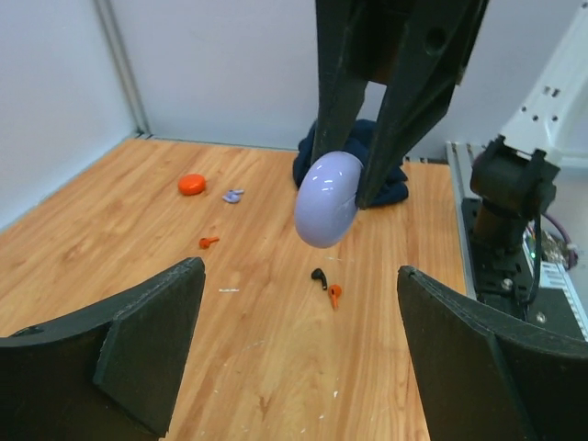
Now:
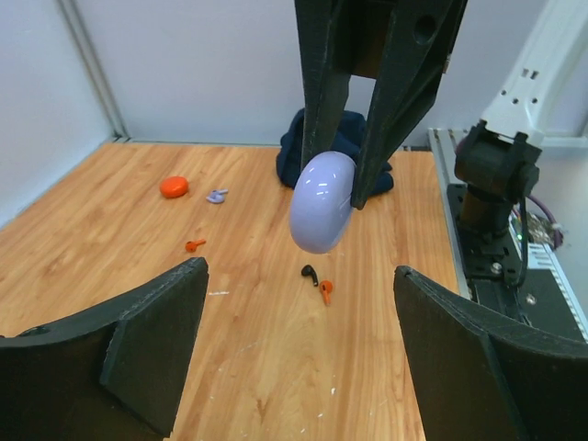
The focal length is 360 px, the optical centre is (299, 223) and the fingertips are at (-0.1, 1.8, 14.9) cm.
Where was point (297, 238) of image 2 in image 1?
[301, 232]
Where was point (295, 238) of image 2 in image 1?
[300, 233]
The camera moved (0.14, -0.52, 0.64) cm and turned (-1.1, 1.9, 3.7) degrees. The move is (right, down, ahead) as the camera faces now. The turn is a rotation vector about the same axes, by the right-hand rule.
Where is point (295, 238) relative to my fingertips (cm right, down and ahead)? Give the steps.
Same point in image 1: (300, 233)
Lens distortion: small
Without the rotation = (300, 233) rotated by (1.1, -1.9, -3.7) degrees = (288, 226)
Shift in y = 226 - 238 = -12 px
Pixels from centre = 226 - 223 = 3 px
Depth = (focal length * move down - pixels from centre * move ahead) / shift = (360 * (-0.52) - 3 * 0.64) / (-12) = (-187.2 - 1.92) / (-12) = -189.12 / (-12) = 15.8 cm
Right of the camera = (x - centre x) * depth / focal length = (295 - 299) * 15.8 / 360 = -0.2 cm
Down from the camera = (y - centre y) * depth / focal length = (238 - 223) * 15.8 / 360 = 0.7 cm
Offset = (right, down, depth) - fingertips = (-0.2, 0.7, 15.8) - (-0.1, 1.8, 14.9) = (-0.1, -1.1, 0.9) cm
Would the fingertips close on that exact spot? maybe
